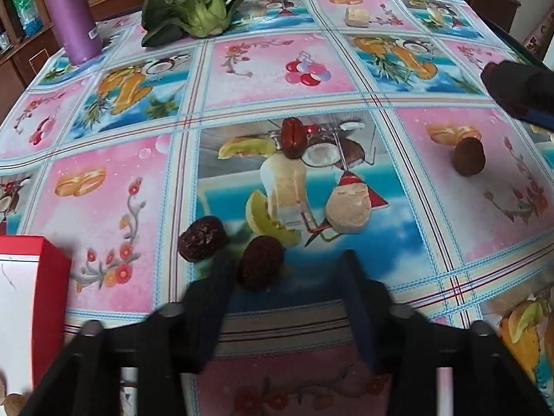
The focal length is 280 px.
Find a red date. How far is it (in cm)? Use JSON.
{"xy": [293, 138], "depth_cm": 16.4}
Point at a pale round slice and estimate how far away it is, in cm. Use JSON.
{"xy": [347, 206], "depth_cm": 13.7}
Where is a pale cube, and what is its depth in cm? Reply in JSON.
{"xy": [356, 16], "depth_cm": 28.5}
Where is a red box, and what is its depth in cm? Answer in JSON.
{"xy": [54, 284], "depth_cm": 11.0}
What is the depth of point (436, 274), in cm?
12.5
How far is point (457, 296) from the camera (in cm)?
11.7
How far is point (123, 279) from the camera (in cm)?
12.9
